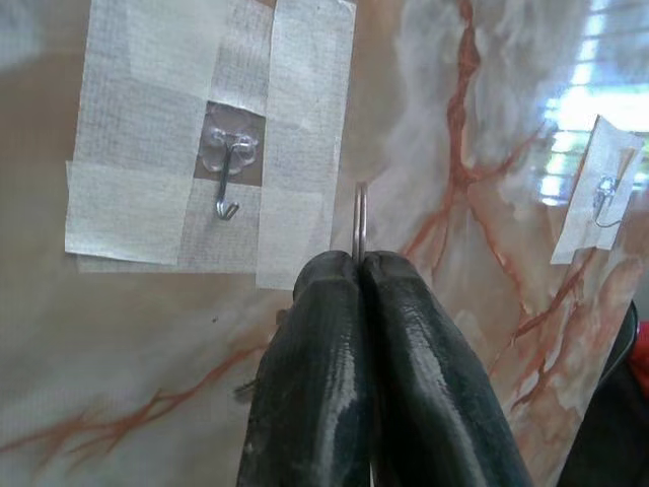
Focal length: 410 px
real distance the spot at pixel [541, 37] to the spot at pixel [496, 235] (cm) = 10.2
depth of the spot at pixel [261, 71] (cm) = 12.5
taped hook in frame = 1
